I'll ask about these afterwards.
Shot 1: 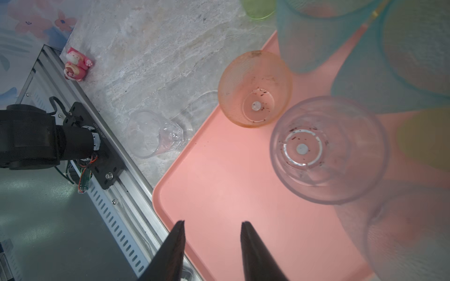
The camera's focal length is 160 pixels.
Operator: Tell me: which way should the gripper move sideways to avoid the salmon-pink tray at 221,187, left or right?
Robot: left
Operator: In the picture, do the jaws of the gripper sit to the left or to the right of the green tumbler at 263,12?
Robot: left
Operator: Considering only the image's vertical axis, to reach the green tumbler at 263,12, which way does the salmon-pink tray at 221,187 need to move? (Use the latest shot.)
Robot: up
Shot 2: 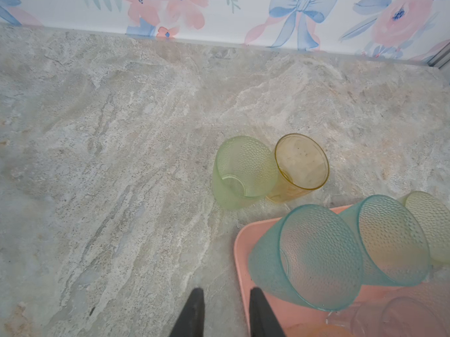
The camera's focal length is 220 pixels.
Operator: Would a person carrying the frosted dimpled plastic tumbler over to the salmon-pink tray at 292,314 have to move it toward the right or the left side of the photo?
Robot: left
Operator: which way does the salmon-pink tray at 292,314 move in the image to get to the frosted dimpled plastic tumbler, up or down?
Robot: up
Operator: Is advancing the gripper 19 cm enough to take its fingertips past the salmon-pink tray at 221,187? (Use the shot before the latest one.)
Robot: yep
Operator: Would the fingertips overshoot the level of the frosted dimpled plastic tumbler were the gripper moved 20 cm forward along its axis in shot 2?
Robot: yep
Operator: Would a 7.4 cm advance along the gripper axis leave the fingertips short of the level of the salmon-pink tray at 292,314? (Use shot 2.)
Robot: yep
